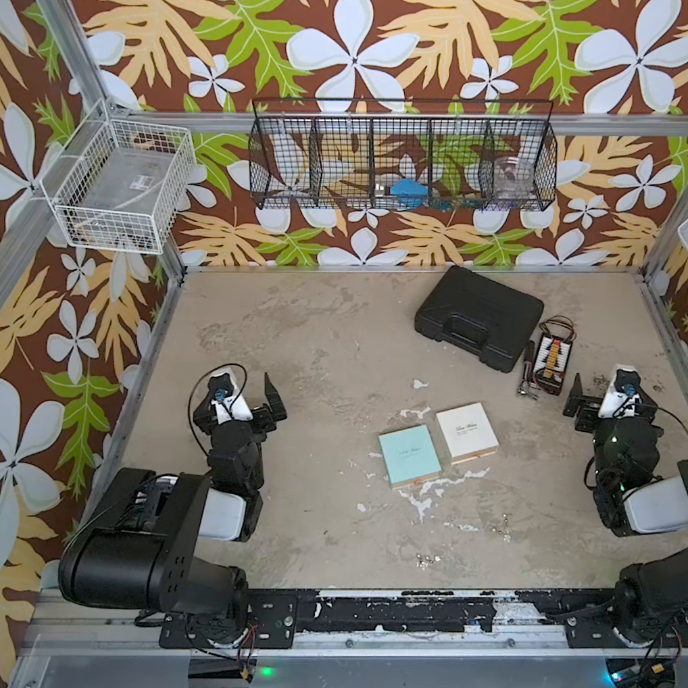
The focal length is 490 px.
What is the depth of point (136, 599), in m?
0.433
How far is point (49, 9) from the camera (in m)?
0.785
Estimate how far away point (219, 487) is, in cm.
71.2
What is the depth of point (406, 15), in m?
0.817
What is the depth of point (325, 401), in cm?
100.8
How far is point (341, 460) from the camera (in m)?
0.926
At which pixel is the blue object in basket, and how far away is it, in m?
(409, 192), 0.956 m
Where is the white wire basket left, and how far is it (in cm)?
(118, 187), 86.3 cm
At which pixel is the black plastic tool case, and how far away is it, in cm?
(492, 320), 106.3 cm
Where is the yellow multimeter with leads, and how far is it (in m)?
(558, 331), 1.111 m
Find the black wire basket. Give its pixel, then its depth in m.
(351, 155), 0.994 m
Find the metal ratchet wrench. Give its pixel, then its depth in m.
(527, 388), 1.003 m
